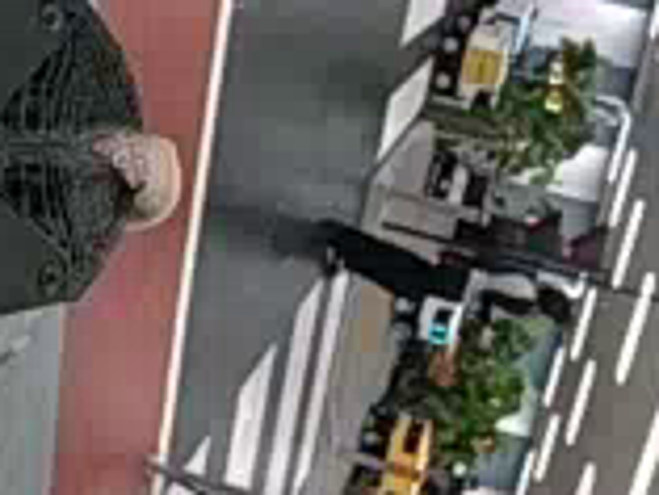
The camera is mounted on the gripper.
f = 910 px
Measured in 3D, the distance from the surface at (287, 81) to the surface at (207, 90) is 3.2 ft.
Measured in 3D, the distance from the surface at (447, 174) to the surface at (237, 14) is 21.4 ft.
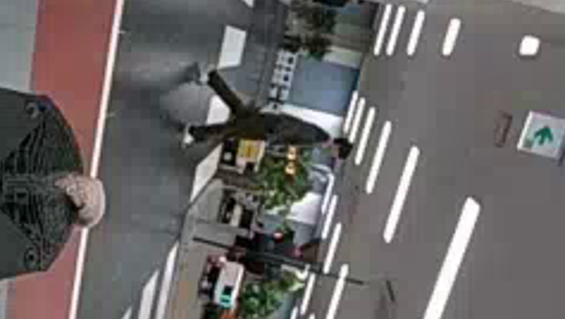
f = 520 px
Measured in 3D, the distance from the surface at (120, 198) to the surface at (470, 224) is 9.1 ft.
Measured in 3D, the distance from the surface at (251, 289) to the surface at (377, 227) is 18.5 ft.
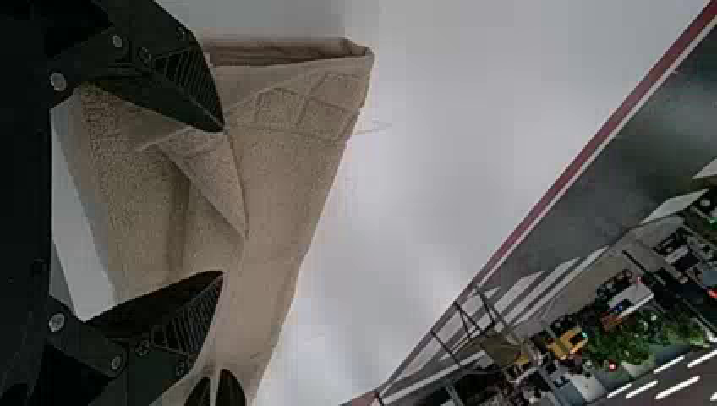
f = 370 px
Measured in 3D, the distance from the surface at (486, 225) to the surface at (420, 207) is 0.6 ft.
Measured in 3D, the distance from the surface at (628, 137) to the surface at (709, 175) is 13.5 ft.
